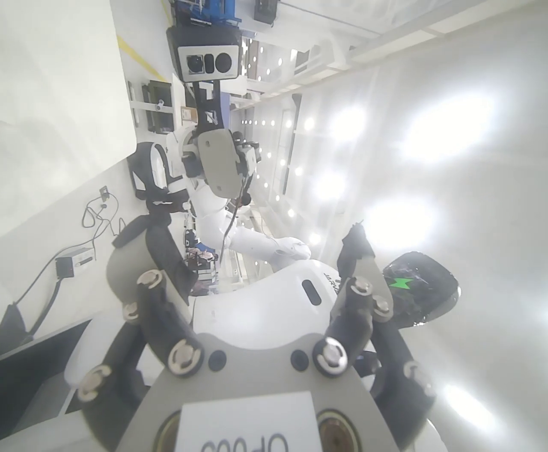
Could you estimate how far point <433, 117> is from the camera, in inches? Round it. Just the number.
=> 136
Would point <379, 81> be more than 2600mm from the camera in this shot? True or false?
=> true
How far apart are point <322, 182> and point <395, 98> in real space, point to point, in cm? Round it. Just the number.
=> 234
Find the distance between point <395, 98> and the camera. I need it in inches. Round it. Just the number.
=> 155
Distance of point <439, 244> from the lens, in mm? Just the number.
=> 3460
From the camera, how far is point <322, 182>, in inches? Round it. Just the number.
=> 218
